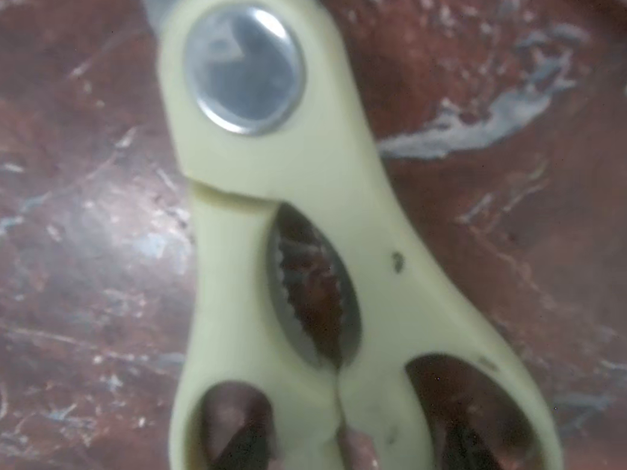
gripper lateral delta to the large cream-white kitchen scissors = Left 1.3 cm
the large cream-white kitchen scissors observed depth = 5.6 cm
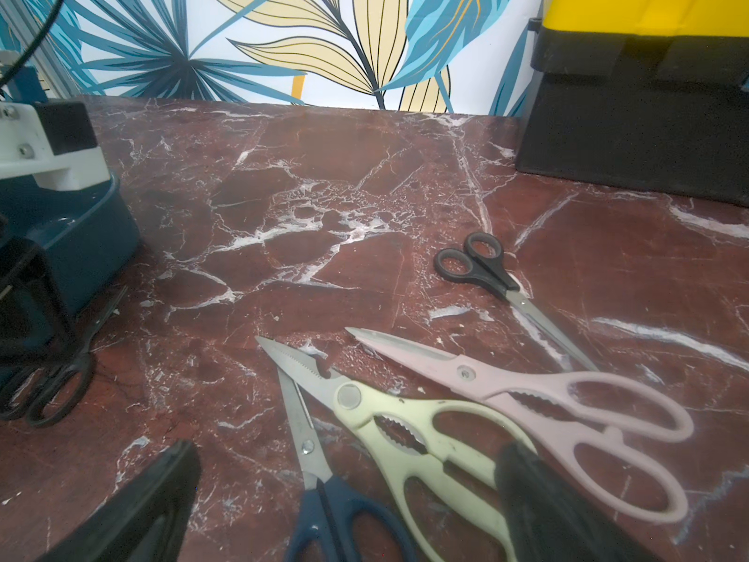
gripper lateral delta to the blue-handled scissors at (332, 504) = Left 0.8 cm
the blue-handled scissors at (332, 504) observed depth = 17.1 cm
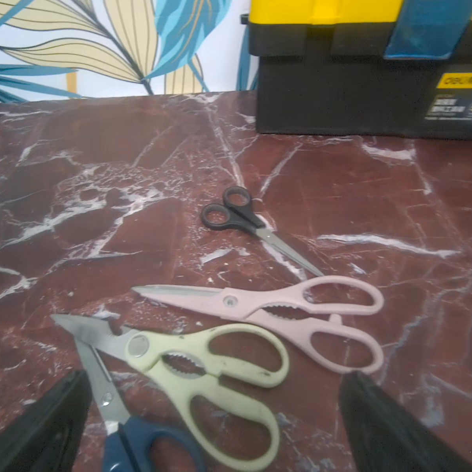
gripper lateral delta to the blue-handled scissors at (131, 433) = Left 5.4 cm
the pink scissors at (231, 303) observed depth = 22.5 cm
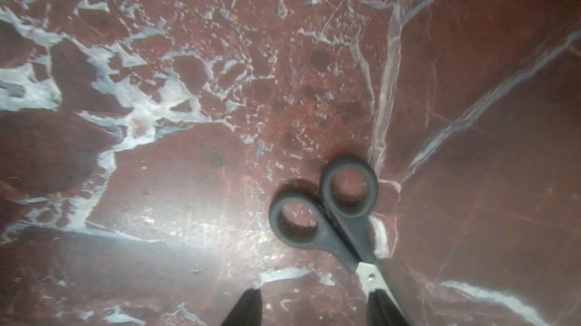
gripper lateral delta to the blue-handled scissors = Right 1.4 cm
the blue-handled scissors observed depth = 14.1 cm
